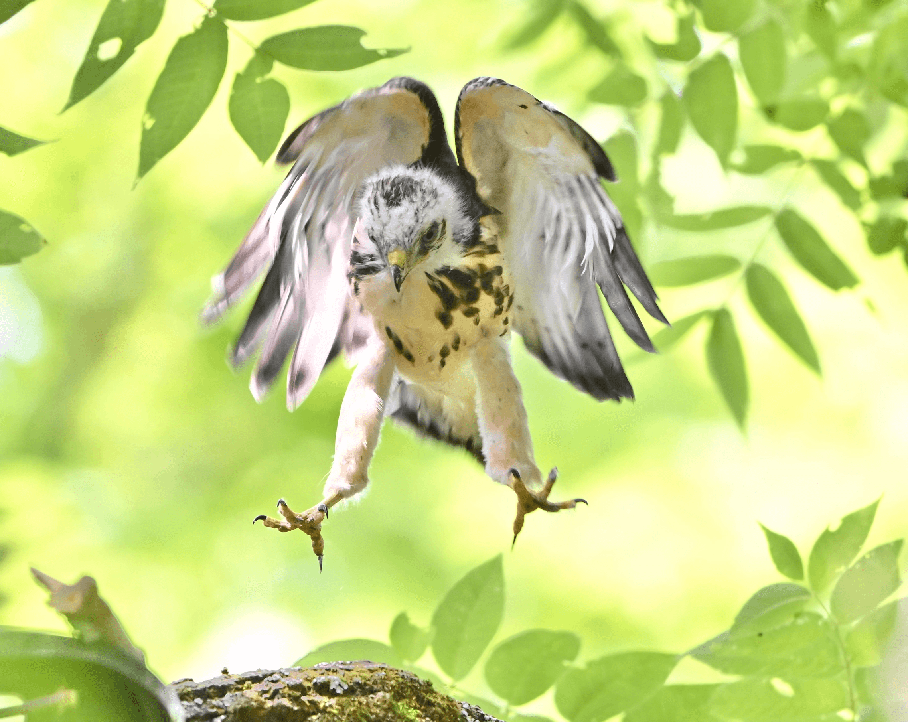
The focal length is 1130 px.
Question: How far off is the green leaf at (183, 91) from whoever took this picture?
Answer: 66cm from the camera.

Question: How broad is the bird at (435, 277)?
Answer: About 30cm.

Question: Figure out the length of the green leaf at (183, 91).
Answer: Maybe 10cm.

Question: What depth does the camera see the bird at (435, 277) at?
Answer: 67cm or so.

